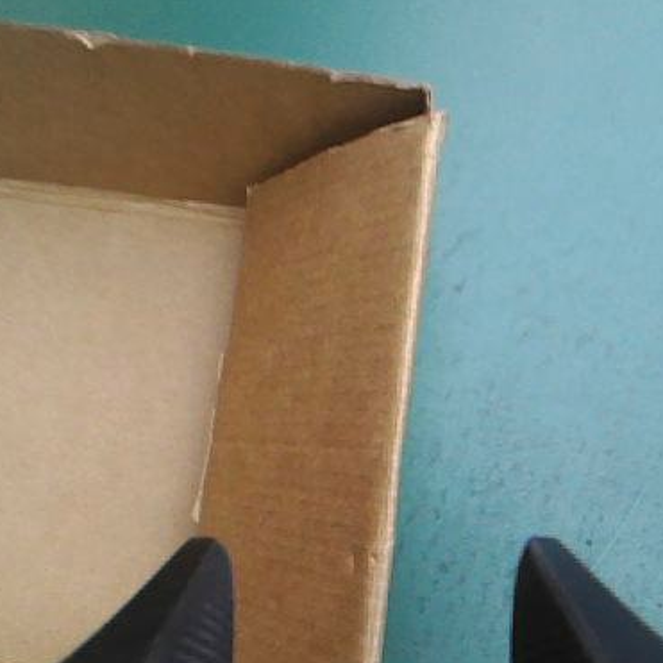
- how far left or right do the fingers have to go to be in line with the box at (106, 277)
- 3.9in to the left or so.
